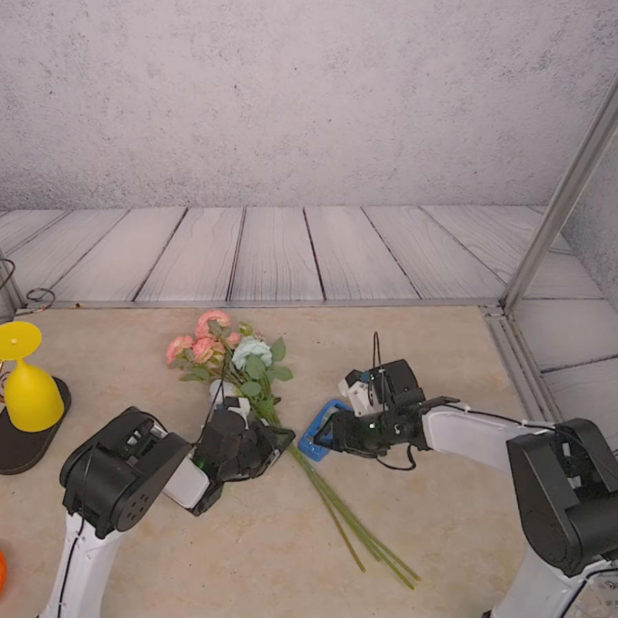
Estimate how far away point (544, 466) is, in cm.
50.3
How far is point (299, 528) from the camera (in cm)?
89.1
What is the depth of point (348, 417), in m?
0.871
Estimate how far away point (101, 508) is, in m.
0.551
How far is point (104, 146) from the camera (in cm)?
98.5
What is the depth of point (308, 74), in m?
0.886
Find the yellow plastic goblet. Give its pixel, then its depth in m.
(34, 402), 0.781 m
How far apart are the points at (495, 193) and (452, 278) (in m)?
0.231
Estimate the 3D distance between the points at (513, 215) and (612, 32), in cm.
34.9
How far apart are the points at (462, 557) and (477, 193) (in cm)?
69.6
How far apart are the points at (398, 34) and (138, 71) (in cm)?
43.1
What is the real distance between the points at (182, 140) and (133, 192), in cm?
15.3
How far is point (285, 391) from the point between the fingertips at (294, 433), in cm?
11.6
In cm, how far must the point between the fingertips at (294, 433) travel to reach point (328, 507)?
14.7
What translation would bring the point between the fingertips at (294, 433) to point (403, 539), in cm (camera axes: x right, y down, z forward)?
17.2, 16.0, -10.3
